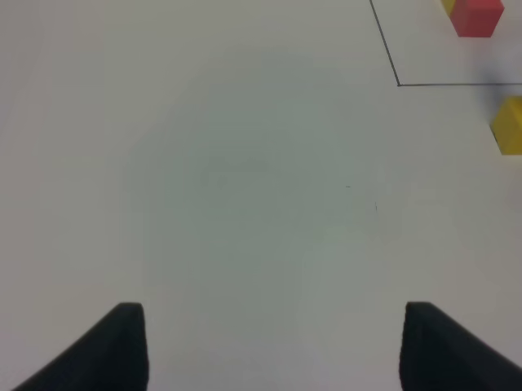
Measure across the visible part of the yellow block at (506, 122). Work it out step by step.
Real span ≈ 5.1 cm
Edge pixels: (506, 98), (506, 154)
Span in the image = 154 - 98 = 56 px
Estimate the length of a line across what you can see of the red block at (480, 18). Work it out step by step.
Real span ≈ 5.2 cm
Edge pixels: (450, 18), (499, 18)
Span in the image = 499 - 450 = 49 px
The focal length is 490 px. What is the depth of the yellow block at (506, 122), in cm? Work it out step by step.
Distance from the camera = focal length * real span / span in the image = 490 * 5.1 / 56 = 44.6 cm
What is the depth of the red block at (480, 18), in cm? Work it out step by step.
Distance from the camera = focal length * real span / span in the image = 490 * 5.2 / 49 = 52.0 cm
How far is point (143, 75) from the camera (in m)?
0.506
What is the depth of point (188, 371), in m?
0.335
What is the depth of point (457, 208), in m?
0.422
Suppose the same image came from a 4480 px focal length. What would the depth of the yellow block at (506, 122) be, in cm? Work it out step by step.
Distance from the camera = focal length * real span / span in the image = 4480 * 5.1 / 56 = 408.0 cm
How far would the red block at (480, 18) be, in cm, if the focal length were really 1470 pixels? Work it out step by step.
Distance from the camera = focal length * real span / span in the image = 1470 * 5.2 / 49 = 156.0 cm
